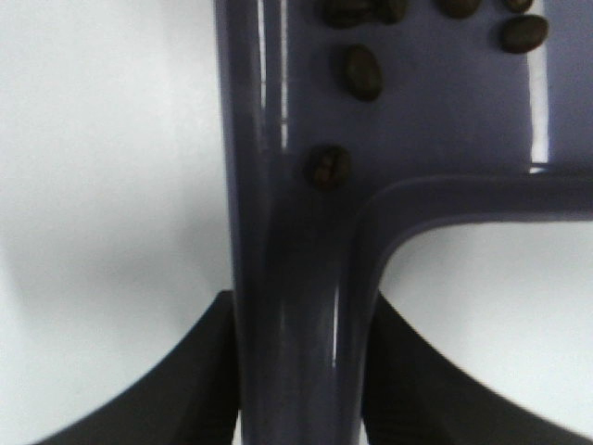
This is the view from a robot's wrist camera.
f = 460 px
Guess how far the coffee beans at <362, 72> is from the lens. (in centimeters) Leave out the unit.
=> 9.9
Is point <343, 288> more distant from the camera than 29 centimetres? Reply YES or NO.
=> NO
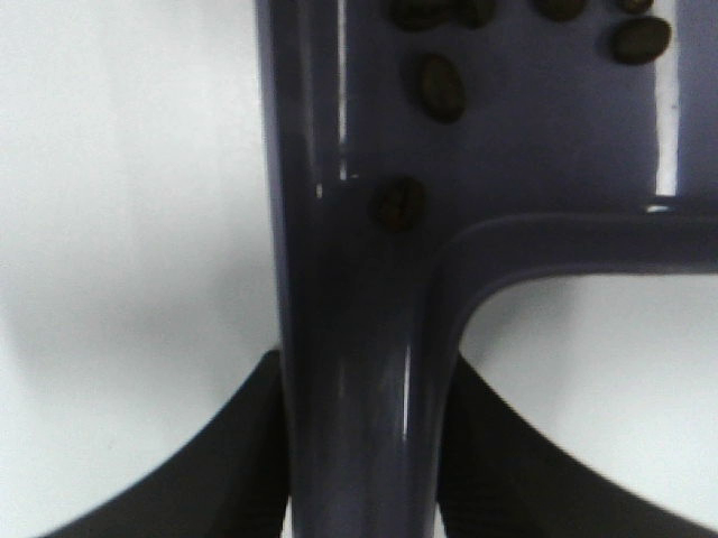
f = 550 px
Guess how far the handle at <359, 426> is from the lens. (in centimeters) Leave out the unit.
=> 12.3
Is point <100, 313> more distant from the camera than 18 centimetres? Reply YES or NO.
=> NO
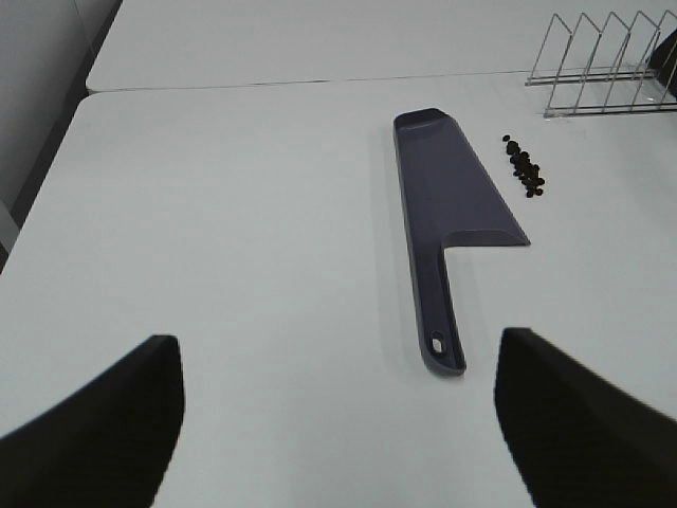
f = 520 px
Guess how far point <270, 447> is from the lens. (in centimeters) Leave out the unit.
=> 36.3
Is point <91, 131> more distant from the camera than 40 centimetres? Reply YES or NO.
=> YES
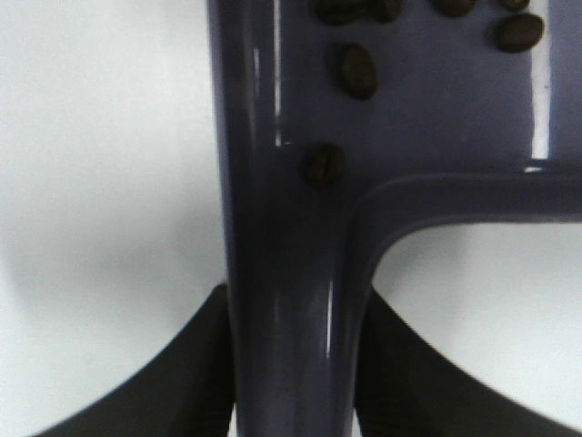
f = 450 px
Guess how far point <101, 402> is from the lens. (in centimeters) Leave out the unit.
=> 6.9
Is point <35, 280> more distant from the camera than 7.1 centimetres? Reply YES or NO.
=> YES
